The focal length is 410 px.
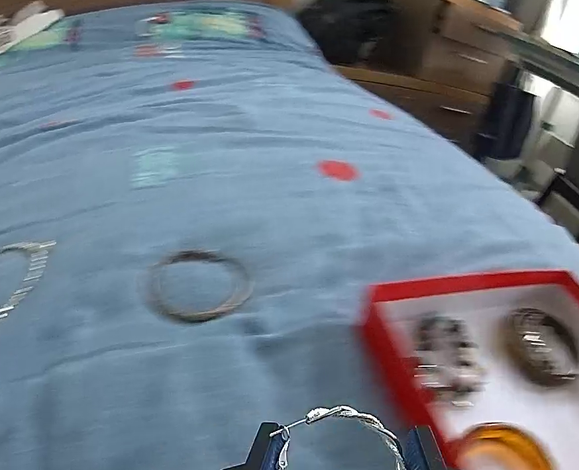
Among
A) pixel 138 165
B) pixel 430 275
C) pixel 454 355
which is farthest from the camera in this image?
pixel 138 165

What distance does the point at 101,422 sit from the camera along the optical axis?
180 mm

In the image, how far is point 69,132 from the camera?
47.8 centimetres

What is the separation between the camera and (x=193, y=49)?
973mm

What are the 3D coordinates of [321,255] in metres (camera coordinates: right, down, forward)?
(0.025, 0.016, 0.320)

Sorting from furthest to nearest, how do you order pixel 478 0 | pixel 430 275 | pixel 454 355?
pixel 478 0 > pixel 430 275 > pixel 454 355

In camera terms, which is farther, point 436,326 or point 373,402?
point 436,326

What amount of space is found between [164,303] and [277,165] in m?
0.236

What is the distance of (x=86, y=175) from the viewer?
1.272 ft

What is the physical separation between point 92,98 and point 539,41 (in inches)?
53.93

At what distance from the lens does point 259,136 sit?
20.29 inches

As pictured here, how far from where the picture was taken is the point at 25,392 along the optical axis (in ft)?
0.607

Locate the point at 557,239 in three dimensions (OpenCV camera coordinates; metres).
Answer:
(0.332, -0.010, 0.435)

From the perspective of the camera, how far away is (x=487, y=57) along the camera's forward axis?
1.566 metres

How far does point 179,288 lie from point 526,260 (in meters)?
0.324

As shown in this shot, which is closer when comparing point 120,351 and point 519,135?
point 120,351

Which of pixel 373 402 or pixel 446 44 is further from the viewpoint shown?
pixel 446 44

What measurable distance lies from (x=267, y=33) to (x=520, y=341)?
1181 millimetres

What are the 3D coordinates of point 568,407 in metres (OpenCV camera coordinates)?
(0.200, 0.115, 0.222)

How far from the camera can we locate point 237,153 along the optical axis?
1.530 feet

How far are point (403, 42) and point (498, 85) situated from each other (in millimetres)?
438

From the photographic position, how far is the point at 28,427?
0.169m

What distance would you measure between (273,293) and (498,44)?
1.744 meters
